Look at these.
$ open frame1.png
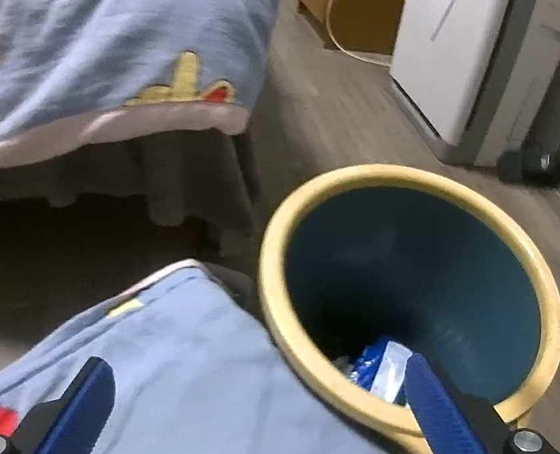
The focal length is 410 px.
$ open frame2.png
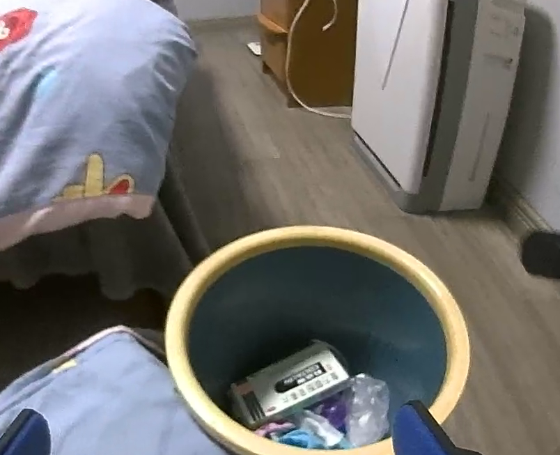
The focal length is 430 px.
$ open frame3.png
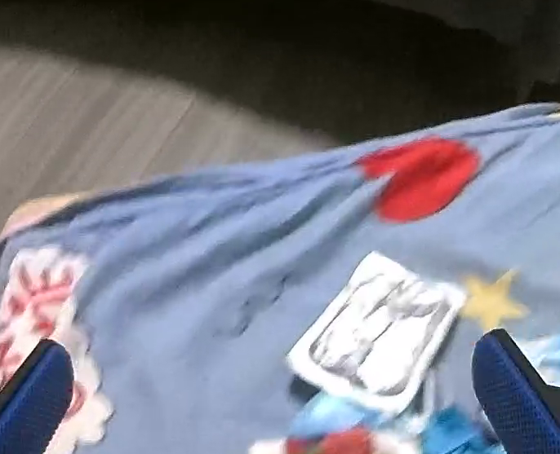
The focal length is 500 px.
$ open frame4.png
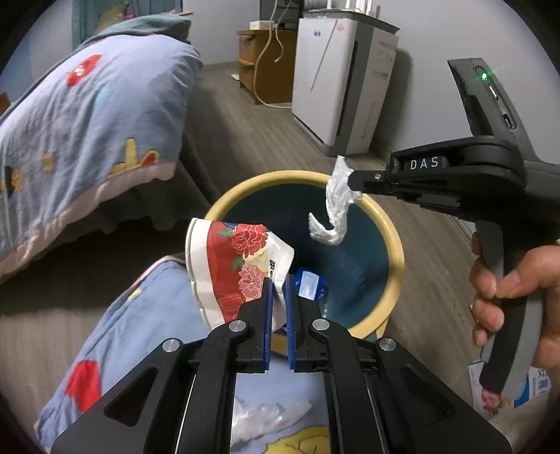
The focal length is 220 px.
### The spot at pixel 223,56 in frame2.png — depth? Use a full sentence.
The camera is separated from the spot at pixel 223,56 in frame2.png by 80.5 in.

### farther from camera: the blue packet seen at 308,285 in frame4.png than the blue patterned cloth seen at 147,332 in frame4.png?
yes

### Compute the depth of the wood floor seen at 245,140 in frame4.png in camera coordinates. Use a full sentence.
The range from the camera to the wood floor seen at 245,140 in frame4.png is 34.8 in.

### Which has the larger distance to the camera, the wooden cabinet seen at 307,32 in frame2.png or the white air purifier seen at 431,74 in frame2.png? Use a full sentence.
Comparing the white air purifier seen at 431,74 in frame2.png and the wooden cabinet seen at 307,32 in frame2.png, the more distant object is the wooden cabinet.

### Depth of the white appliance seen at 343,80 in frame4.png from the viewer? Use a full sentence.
The camera depth at the white appliance seen at 343,80 in frame4.png is 22.5 in.

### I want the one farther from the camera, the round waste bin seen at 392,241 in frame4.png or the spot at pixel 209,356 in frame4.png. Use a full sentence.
When the round waste bin seen at 392,241 in frame4.png and the spot at pixel 209,356 in frame4.png are compared by camera distance, the farther is the round waste bin seen at 392,241 in frame4.png.

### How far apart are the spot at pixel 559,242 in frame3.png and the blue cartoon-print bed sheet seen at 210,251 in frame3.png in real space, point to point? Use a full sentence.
Between the spot at pixel 559,242 in frame3.png and the blue cartoon-print bed sheet seen at 210,251 in frame3.png, the distance is 9.5 in.

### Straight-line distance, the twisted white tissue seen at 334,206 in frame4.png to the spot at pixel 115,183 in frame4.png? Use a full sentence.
Measured in 3D, the distance from the twisted white tissue seen at 334,206 in frame4.png to the spot at pixel 115,183 in frame4.png is 10.3 in.

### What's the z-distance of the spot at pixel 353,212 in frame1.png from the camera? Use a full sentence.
The depth of the spot at pixel 353,212 in frame1.png is 15.5 in.

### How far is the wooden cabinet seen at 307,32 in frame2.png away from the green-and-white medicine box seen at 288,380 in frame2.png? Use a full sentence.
The vector from the wooden cabinet seen at 307,32 in frame2.png to the green-and-white medicine box seen at 288,380 in frame2.png has a length of 44.8 in.

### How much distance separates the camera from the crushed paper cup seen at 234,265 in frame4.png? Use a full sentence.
Looking through the camera, the crushed paper cup seen at 234,265 in frame4.png is about 5.4 in away.

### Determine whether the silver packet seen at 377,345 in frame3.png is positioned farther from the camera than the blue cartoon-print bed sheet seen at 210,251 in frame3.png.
no

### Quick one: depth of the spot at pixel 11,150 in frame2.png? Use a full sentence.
The z-distance from the camera to the spot at pixel 11,150 in frame2.png is 14.8 in.

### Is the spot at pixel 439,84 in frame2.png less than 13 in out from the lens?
no

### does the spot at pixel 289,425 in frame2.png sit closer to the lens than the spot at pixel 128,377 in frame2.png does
no

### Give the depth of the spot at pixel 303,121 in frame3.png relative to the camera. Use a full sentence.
The spot at pixel 303,121 in frame3.png lies at roughly 27.5 in from the camera.

